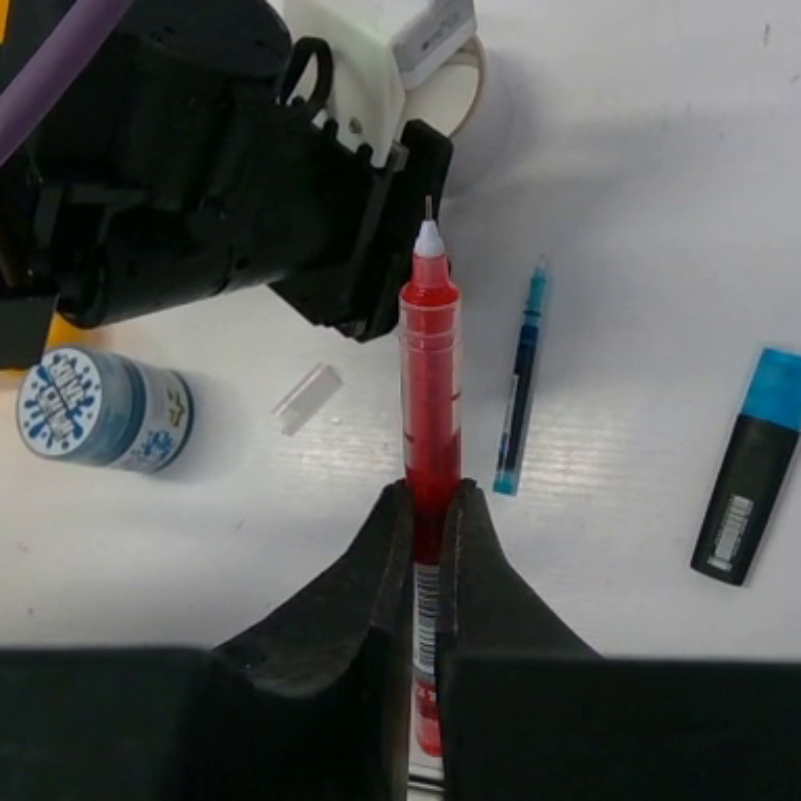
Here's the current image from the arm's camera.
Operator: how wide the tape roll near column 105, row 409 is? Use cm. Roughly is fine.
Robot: 6 cm or so.
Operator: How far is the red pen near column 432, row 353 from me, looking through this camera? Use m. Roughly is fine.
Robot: The depth is 0.13 m.
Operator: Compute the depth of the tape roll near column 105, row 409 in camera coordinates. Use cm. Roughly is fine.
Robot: Its depth is about 42 cm.
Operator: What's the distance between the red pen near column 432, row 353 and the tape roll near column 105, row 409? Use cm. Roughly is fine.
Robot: approx 35 cm
